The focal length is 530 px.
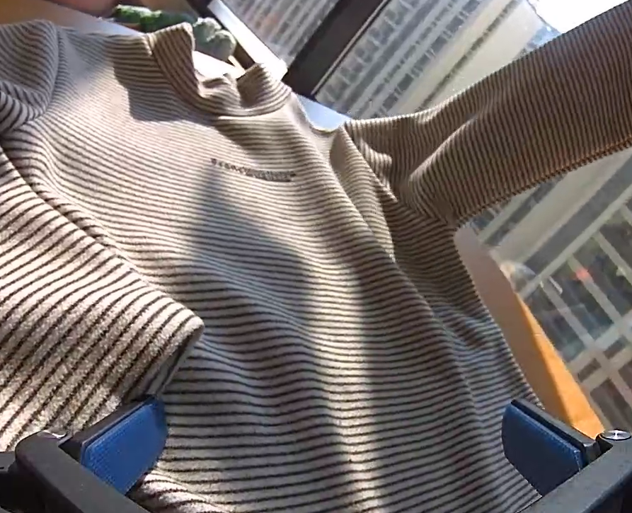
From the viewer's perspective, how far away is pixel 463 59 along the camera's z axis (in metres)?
1.169

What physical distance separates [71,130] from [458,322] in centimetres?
23.4

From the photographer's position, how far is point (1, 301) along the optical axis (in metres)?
0.133

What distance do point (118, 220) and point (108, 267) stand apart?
49 millimetres

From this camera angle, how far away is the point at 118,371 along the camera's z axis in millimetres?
145

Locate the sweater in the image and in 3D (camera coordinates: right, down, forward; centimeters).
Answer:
(161, 205), at (-7.0, -2.3, 23.2)

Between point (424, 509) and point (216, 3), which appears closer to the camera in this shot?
point (424, 509)

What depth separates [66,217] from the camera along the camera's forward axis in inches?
6.52

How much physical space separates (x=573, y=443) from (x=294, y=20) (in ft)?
5.221

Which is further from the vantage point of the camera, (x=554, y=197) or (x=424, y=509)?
(x=554, y=197)

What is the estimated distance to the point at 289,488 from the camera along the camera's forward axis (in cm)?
16.6

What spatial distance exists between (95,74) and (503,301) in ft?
1.189

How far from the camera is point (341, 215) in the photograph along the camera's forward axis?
0.313 metres

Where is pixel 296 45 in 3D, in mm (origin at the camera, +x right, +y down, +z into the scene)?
(-61, -628, 1492)

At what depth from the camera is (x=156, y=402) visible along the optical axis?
0.132m

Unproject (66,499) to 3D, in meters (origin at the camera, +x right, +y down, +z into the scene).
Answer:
(-0.040, 0.038, 0.071)

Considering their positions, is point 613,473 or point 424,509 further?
point 424,509

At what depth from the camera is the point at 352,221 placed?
311 mm
